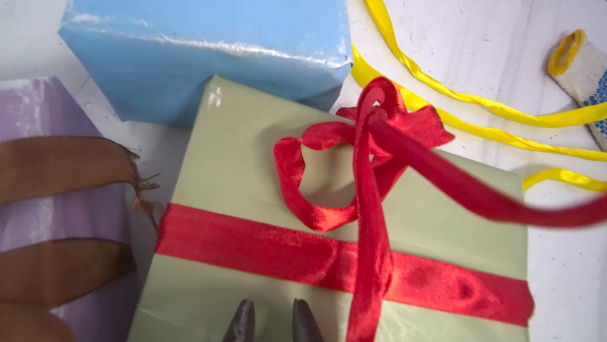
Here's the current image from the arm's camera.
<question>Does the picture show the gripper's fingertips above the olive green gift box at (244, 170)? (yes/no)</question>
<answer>no</answer>
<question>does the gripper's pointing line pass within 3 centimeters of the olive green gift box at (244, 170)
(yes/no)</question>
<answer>no</answer>
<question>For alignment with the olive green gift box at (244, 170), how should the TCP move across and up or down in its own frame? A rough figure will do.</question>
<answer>left by 2 centimeters, then up by 4 centimeters</answer>
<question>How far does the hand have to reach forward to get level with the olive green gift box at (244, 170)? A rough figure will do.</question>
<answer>4 centimeters</answer>
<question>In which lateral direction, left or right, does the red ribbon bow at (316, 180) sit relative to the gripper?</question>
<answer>right</answer>
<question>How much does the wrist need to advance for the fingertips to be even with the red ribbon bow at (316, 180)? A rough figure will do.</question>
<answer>4 centimeters</answer>
